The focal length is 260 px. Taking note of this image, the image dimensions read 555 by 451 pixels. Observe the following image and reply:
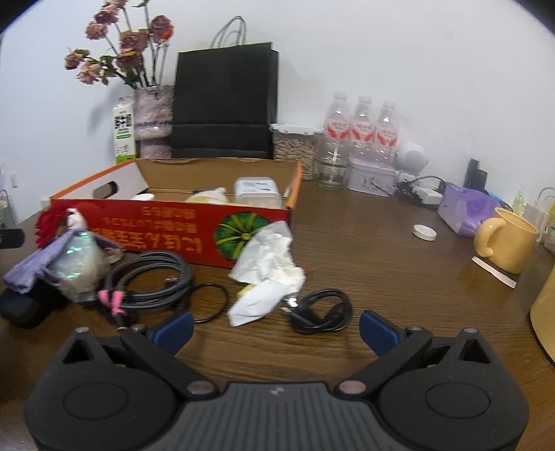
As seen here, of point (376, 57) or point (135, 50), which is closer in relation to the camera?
point (135, 50)

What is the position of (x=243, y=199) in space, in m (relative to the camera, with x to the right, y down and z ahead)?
(-0.046, -0.069, 0.339)

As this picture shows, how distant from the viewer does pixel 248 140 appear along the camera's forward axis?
549mm

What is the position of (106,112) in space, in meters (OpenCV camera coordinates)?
(-0.603, -0.489, 0.663)

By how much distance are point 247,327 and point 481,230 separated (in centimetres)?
34.8

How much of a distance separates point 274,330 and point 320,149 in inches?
18.04

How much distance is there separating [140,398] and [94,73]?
749mm

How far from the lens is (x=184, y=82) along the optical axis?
19.79 inches

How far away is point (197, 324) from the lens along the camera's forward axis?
0.19 m

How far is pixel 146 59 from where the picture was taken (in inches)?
19.63

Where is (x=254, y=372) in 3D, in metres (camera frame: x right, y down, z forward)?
(-0.016, 0.082, 0.162)

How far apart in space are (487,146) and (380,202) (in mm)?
452

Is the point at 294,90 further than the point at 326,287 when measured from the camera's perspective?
Yes

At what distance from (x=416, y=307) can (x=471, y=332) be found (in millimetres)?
165

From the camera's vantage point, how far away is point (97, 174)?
337 mm

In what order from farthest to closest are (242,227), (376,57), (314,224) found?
(376,57), (314,224), (242,227)

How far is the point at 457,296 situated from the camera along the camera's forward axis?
0.24 m

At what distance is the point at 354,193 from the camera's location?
1.716 ft

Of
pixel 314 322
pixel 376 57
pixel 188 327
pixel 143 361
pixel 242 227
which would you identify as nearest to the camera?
pixel 143 361

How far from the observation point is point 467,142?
20.98 inches

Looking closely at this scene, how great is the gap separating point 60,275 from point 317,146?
1.748ft

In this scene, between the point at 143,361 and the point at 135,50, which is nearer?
the point at 143,361

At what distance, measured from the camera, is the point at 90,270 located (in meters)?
0.18
